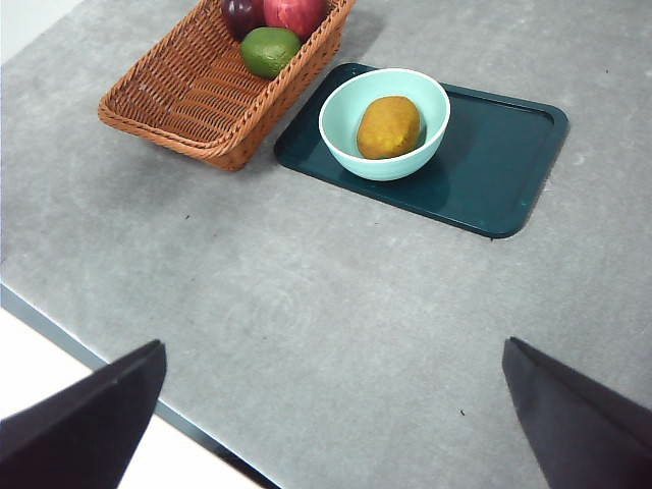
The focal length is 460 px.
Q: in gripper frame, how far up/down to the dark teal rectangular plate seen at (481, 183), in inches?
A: Down: 1.2 in.
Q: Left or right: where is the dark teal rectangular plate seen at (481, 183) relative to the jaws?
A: Right.
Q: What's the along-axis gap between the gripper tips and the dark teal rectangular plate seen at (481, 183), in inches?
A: 12.3 in.
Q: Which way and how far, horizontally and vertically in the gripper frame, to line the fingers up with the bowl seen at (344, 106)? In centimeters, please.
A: Right: 1.0 cm / up: 3.4 cm.
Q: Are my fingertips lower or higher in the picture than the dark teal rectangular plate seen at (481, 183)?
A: Lower.
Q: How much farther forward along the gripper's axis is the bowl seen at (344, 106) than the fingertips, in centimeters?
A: 36.5 cm.
